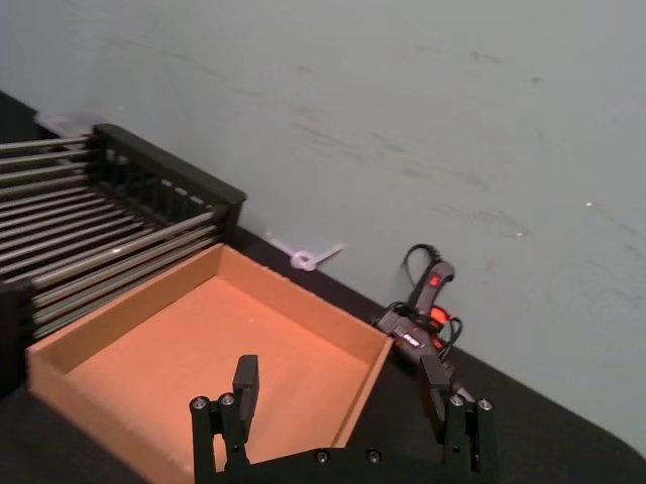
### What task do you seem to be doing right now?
The task isn't clear, but your empty gripper is held open over the table near an open box.

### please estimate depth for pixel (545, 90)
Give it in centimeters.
approximately 33.3 centimetres

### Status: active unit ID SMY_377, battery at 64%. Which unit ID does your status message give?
SMY_377

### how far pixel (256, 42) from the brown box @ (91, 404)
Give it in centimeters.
approximately 38.9 centimetres

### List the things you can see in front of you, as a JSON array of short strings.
["open shallow box", "dish rack with metal bars", "grey and black tool with red parts", "small white object by the wall", "black table", "pale wall", "gripper fingers"]

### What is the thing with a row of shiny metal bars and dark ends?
It looks like a rack made of metal bars with dark end pieces.

